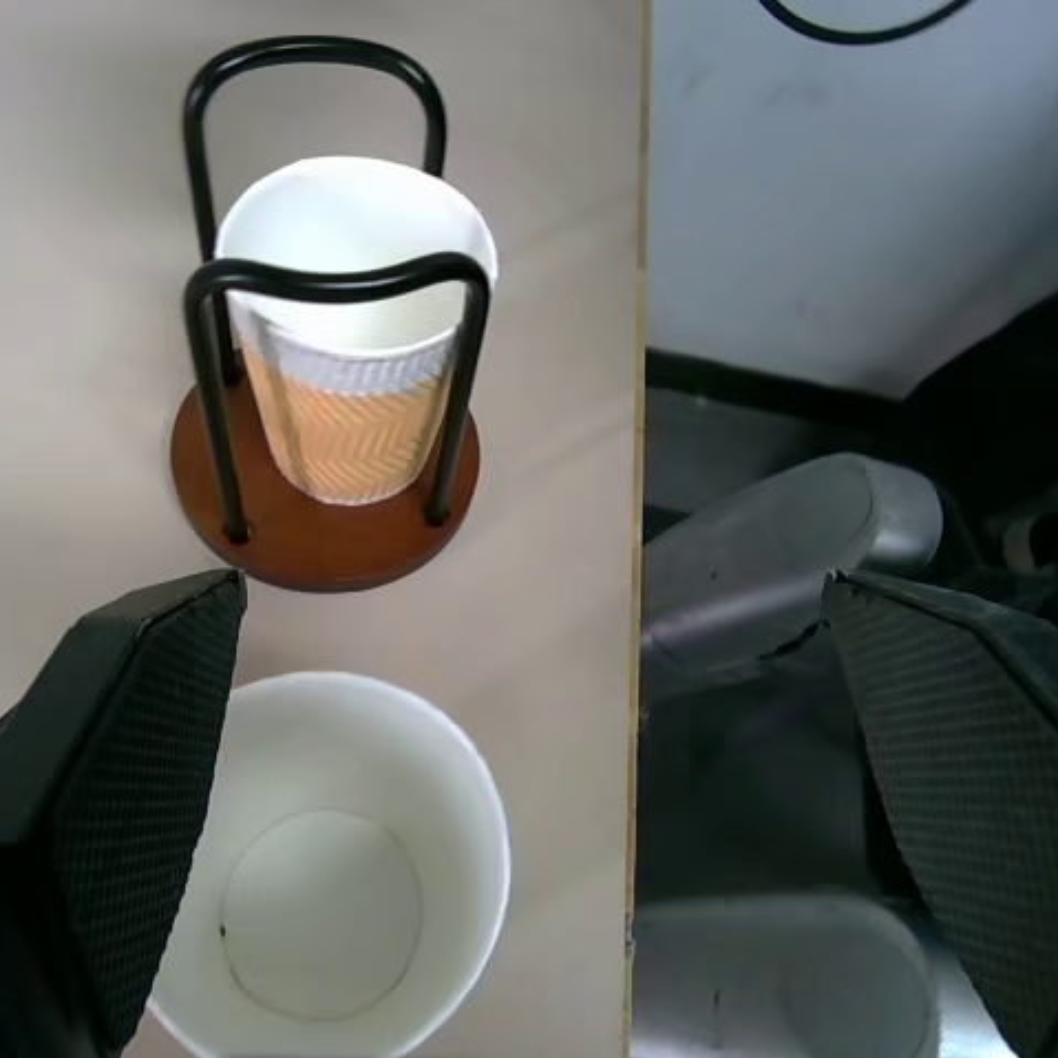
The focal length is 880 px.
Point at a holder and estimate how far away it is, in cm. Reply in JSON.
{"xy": [301, 542], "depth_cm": 27.9}
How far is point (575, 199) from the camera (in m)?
0.379
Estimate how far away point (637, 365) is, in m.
0.339
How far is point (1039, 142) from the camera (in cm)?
83.4
